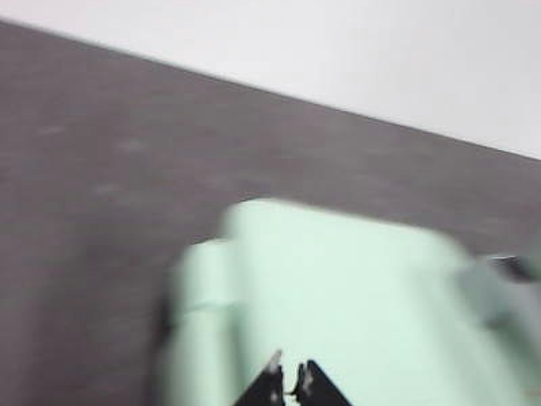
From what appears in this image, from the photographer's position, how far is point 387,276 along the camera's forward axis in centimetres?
35.1

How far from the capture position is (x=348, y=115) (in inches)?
30.90

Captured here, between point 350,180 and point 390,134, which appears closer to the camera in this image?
point 350,180

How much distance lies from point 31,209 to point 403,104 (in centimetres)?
52.0

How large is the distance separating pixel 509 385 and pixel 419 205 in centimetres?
35.3

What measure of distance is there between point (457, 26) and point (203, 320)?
0.589 meters

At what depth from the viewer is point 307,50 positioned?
73.7 cm

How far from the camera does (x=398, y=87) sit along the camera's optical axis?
788 millimetres

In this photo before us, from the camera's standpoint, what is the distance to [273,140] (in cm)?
65.4

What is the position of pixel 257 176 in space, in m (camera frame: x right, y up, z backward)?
(-0.012, 0.025, -0.579)

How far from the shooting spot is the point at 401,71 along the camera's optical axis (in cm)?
77.4

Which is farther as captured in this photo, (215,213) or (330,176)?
(330,176)

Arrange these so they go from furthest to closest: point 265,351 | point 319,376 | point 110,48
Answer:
point 110,48 → point 265,351 → point 319,376

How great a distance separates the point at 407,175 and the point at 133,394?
44.8cm

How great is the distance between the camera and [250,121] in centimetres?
67.3

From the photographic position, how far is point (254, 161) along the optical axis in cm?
60.0

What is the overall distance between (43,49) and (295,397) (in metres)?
0.520

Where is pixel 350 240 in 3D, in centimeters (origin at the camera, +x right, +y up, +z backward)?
(4.9, -2.3, -36.9)

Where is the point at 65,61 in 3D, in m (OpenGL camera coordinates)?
(-0.205, 0.141, -0.635)

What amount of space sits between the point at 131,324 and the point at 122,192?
13.9 cm

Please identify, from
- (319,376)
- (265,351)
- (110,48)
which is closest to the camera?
(319,376)

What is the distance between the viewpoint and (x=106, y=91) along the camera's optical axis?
2.006ft

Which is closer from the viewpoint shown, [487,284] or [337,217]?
[487,284]
